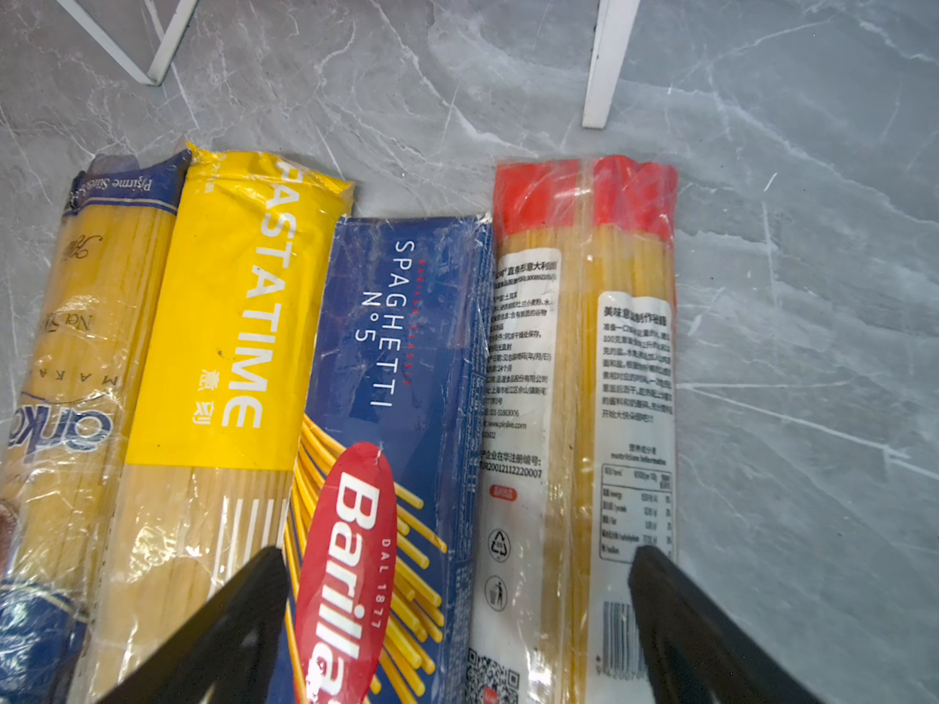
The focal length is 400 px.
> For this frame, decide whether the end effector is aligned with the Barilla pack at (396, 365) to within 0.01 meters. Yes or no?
no
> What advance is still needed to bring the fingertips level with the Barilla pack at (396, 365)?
0.07 meters
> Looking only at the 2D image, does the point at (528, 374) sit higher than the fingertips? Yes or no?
yes
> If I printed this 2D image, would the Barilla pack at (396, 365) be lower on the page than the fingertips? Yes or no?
no
